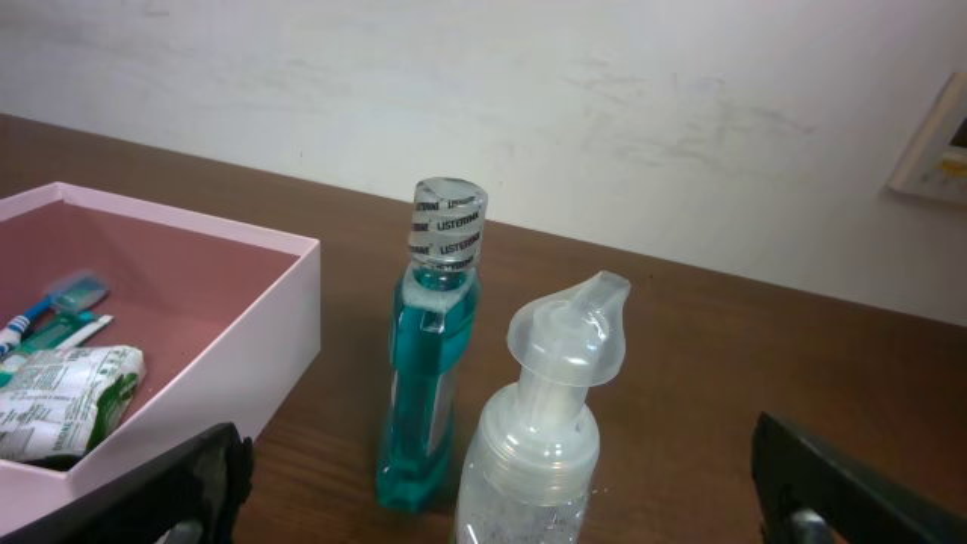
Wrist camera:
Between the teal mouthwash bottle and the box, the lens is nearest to the teal mouthwash bottle.
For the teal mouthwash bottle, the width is 33 mm.
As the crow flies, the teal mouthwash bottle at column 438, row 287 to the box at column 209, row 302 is 237 mm.
